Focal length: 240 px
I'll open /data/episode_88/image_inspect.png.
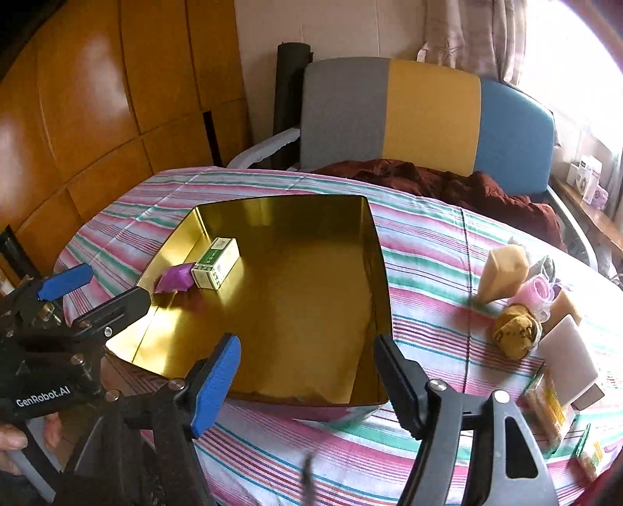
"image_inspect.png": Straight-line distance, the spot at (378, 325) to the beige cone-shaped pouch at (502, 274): 15.6 cm.
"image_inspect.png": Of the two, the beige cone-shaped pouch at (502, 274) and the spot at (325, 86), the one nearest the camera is the beige cone-shaped pouch at (502, 274).
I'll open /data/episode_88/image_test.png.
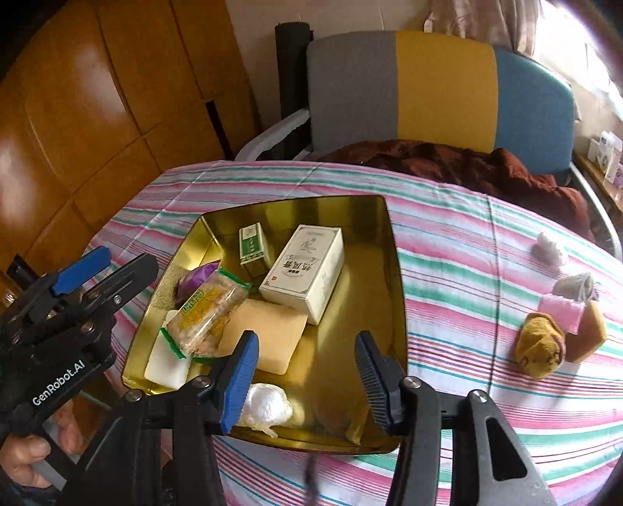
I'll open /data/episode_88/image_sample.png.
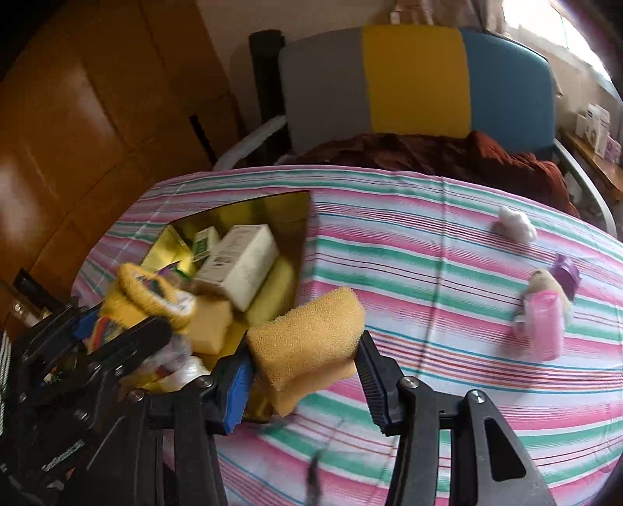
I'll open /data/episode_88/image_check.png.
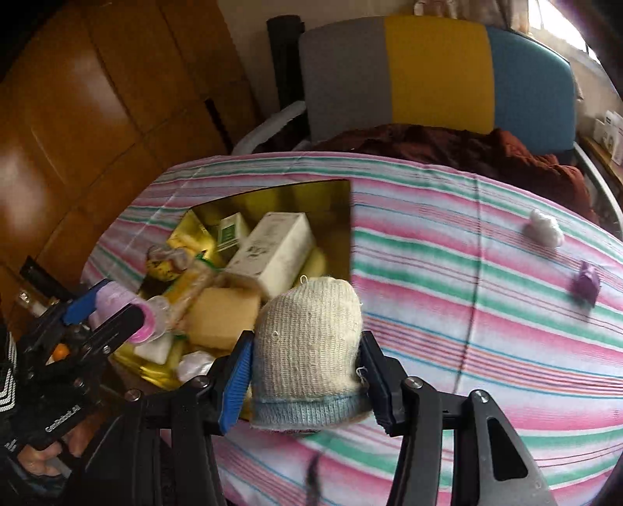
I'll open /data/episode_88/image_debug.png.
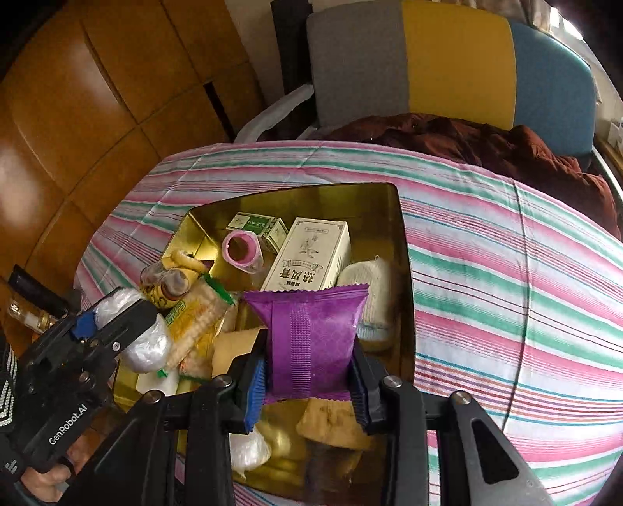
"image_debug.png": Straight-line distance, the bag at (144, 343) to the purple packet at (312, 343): 10.7 cm.
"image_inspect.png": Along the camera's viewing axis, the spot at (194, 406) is 6.4 cm out.
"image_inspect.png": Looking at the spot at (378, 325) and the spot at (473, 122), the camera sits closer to the spot at (378, 325).
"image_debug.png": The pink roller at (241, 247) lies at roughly 22.8 cm from the camera.
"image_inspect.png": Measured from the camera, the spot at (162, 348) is 23.1 cm away.
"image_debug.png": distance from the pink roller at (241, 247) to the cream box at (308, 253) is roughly 7.1 cm
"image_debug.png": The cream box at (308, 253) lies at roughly 20.0 cm from the camera.
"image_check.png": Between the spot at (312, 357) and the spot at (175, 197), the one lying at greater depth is the spot at (175, 197).
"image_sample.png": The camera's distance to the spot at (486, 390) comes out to 15.3 cm.
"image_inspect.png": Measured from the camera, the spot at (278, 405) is 14.3 cm away.
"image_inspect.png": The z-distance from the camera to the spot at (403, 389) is 7.6 cm.
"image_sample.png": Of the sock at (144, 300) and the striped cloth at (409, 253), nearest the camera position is the sock.
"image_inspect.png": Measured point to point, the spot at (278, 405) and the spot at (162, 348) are 17.1 cm apart.
